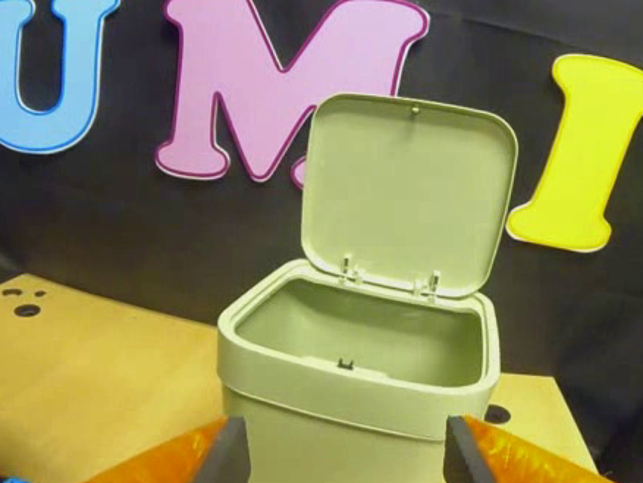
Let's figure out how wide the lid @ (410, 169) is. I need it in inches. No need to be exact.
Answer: roughly 7 in
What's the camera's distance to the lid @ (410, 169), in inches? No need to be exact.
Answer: 16 in or so.
